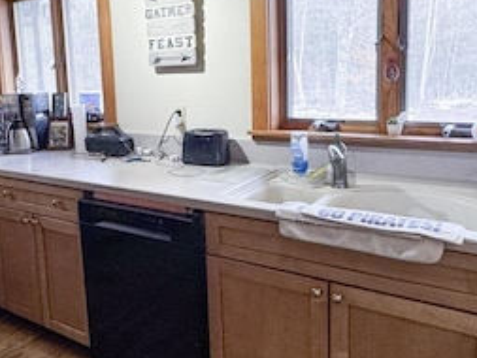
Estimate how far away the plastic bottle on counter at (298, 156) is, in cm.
214.5
